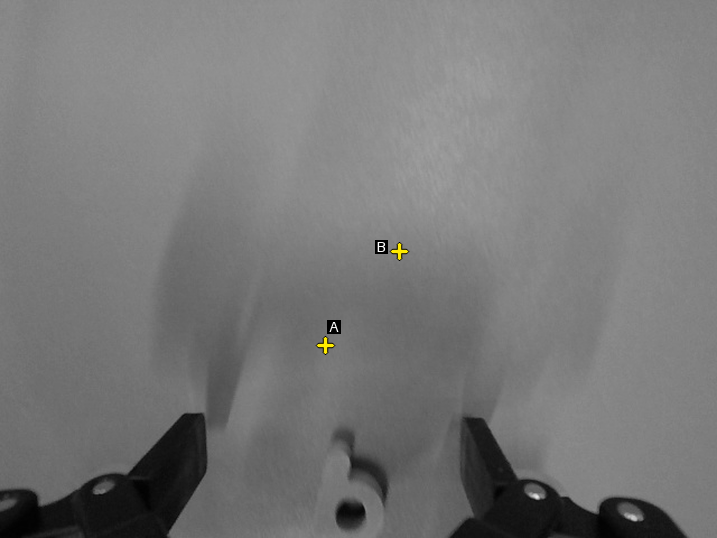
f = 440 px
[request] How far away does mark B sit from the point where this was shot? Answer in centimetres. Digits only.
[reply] 15.4
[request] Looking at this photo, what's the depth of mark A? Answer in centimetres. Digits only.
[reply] 15.7
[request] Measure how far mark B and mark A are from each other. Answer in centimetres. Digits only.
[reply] 4.3
